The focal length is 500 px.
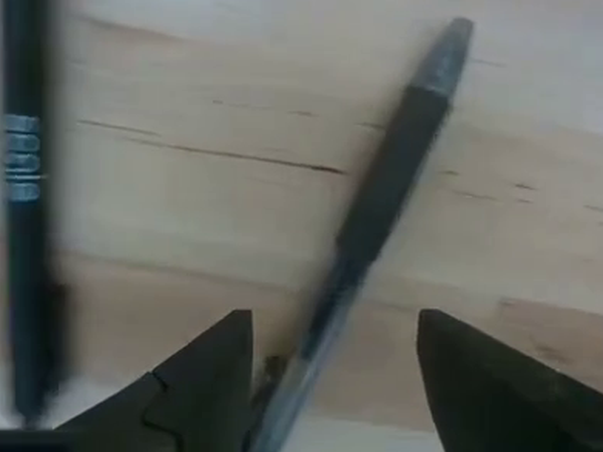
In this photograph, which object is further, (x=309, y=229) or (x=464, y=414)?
(x=309, y=229)

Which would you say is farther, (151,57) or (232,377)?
(151,57)

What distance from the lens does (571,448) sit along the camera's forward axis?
58 millimetres

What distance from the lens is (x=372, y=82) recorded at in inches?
4.47

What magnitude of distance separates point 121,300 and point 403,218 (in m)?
0.07

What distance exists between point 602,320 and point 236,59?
115 millimetres

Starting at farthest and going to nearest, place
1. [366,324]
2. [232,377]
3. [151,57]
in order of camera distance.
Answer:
[366,324] → [151,57] → [232,377]

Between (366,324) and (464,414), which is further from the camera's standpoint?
(366,324)

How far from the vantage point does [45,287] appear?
11.6 cm

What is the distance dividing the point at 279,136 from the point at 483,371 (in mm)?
66

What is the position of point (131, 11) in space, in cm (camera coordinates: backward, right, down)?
(-10.6, -3.6, -4.5)

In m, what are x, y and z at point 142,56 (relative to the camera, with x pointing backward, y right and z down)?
(-0.108, -0.034, -0.037)

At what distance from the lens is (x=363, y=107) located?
0.12 meters

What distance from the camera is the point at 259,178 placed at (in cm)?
11.7

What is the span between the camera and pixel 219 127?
0.11 m

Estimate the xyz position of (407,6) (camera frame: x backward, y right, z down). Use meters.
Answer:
(-0.110, 0.023, -0.047)

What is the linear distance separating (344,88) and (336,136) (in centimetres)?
1.1

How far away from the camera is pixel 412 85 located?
11.3 cm

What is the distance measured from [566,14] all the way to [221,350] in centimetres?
10.3

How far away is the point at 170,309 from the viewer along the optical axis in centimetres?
12.5

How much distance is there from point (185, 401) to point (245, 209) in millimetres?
62

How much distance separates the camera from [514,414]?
70 mm

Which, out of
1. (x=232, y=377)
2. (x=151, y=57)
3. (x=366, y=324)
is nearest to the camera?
(x=232, y=377)
